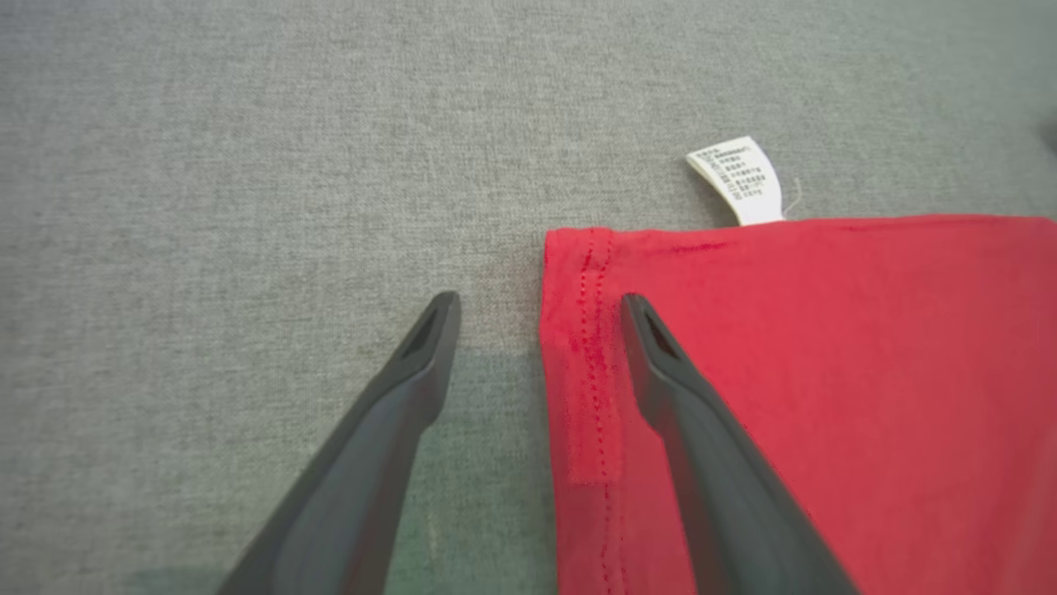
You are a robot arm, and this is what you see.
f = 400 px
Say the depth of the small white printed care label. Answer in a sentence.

The camera is 12.7 centimetres from the small white printed care label.

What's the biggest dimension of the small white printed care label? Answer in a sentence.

It measures roughly 3.2 centimetres.

